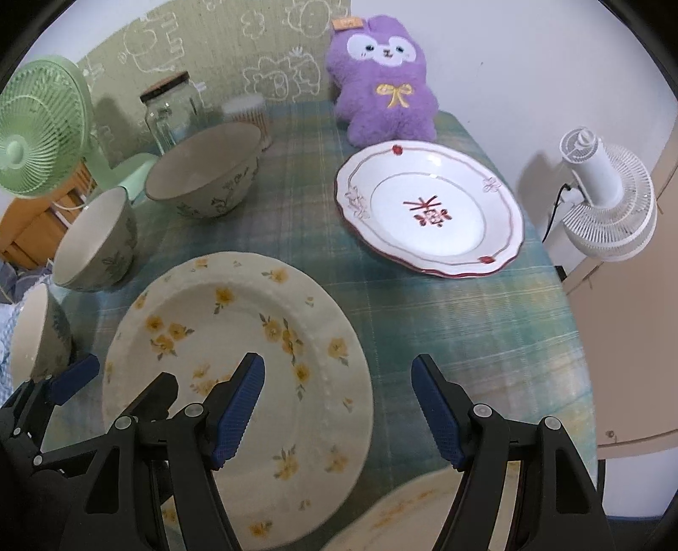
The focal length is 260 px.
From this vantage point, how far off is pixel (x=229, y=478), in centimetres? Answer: 12.9 cm
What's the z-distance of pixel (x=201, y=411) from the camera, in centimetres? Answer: 7.0 cm
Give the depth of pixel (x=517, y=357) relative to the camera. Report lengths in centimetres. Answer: 16.5 cm
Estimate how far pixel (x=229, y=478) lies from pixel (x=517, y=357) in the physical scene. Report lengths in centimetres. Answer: 22.7 cm
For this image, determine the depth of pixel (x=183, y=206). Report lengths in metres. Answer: 0.184 m
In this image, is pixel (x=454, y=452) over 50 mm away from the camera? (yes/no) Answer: yes
